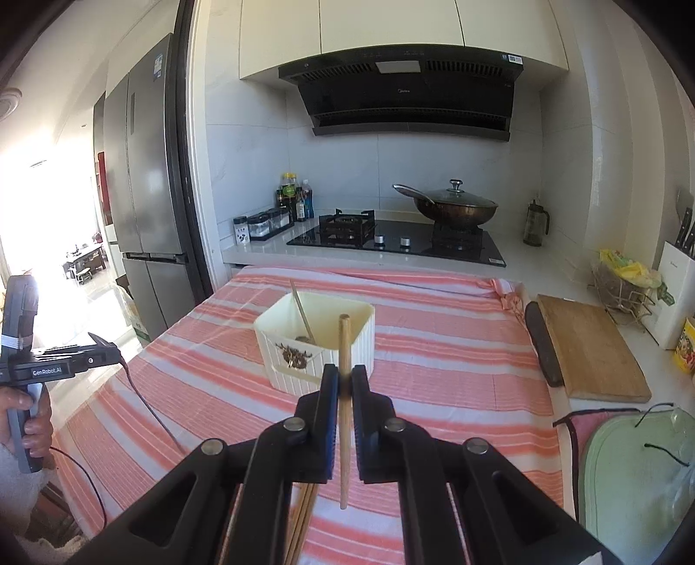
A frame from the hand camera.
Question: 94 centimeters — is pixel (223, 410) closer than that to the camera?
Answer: yes

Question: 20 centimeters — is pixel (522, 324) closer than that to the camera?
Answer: no

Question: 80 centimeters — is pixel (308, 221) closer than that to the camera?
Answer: no

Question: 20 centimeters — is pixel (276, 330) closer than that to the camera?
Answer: no

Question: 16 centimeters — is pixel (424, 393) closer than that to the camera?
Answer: no

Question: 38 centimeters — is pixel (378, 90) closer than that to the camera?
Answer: no

